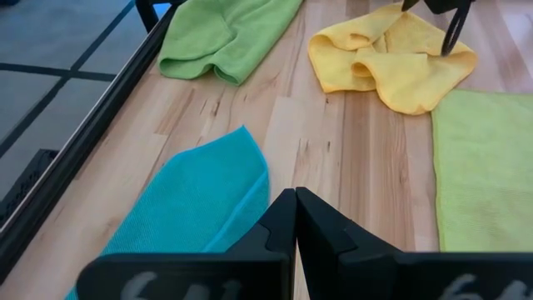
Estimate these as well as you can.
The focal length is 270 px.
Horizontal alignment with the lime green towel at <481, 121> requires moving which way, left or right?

Right

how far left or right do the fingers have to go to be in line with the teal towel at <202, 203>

Left: 84 mm

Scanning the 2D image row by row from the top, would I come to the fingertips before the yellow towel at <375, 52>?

No

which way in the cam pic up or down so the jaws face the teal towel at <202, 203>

Down

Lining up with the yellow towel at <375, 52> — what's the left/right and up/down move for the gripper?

Right: 140 mm, up: 59 mm

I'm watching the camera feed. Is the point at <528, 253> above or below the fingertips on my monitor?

Below

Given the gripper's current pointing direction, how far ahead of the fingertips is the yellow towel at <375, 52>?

312 mm

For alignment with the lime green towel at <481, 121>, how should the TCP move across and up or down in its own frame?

Right: 261 mm, down: 23 mm

